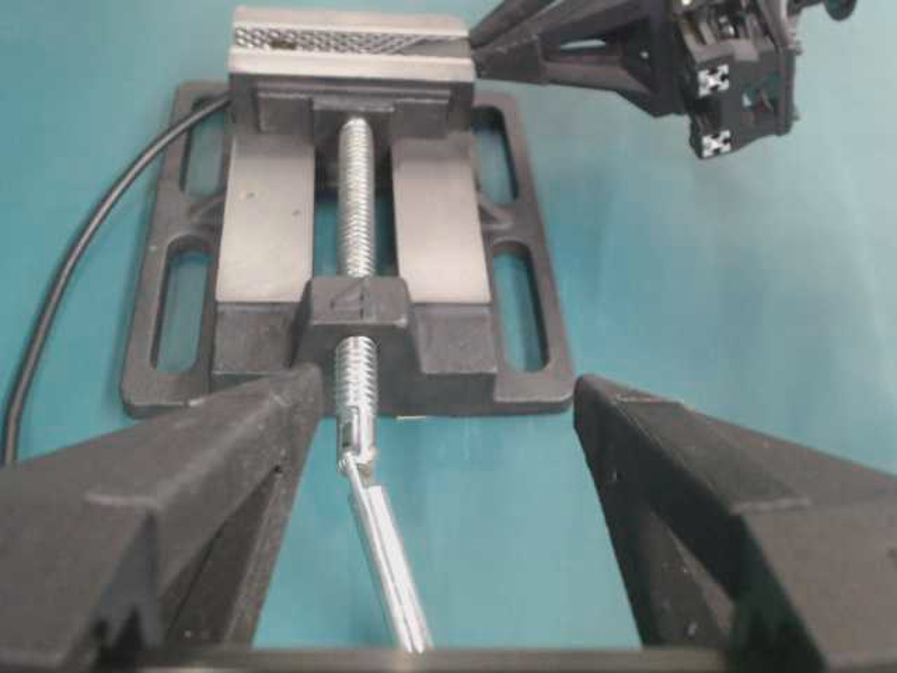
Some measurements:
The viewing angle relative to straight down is 39 deg.
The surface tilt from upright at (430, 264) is 88 deg.
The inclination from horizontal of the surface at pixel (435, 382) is 86 deg.
